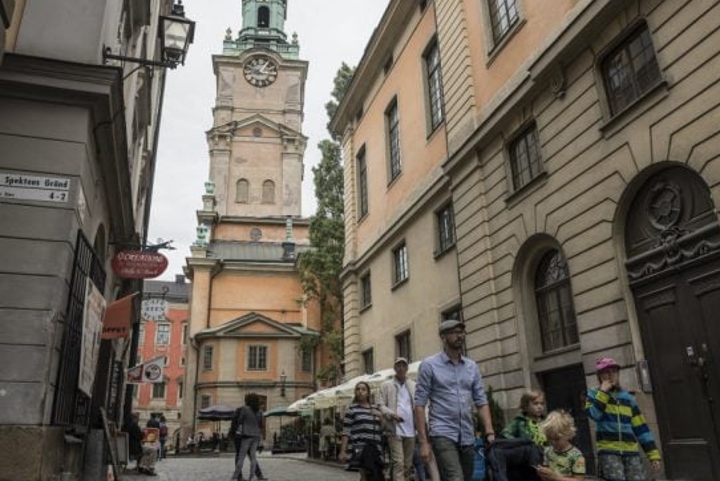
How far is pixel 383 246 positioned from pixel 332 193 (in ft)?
47.9

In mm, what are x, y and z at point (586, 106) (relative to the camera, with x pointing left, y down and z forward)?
(-3913, -2310, 10637)

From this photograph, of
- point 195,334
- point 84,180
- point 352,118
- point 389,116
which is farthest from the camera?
point 195,334

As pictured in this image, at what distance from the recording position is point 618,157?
975cm

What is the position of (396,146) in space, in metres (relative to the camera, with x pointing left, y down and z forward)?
(-1.25, -3.22, 21.03)

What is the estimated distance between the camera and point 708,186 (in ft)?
26.4

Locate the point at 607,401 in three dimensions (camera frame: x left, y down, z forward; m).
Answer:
(-2.25, 1.47, 5.67)

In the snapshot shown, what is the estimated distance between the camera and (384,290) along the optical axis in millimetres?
20702

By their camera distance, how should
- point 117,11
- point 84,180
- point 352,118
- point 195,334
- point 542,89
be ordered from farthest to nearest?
point 195,334 > point 352,118 > point 542,89 > point 117,11 > point 84,180

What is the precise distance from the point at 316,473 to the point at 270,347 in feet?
102

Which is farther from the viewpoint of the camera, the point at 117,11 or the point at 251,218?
the point at 251,218

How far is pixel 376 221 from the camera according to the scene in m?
22.2

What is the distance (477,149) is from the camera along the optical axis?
14.0 meters

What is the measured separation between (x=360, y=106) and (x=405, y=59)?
516 centimetres

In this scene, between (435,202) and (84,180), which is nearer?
(84,180)

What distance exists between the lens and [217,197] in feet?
169

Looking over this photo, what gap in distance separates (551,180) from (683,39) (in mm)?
3459

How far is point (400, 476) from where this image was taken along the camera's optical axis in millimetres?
8073

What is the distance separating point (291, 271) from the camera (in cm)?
5020

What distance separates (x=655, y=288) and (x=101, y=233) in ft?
30.4

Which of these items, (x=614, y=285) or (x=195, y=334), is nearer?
(x=614, y=285)

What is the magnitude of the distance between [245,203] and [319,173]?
63.1 ft

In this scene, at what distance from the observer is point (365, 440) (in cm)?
775
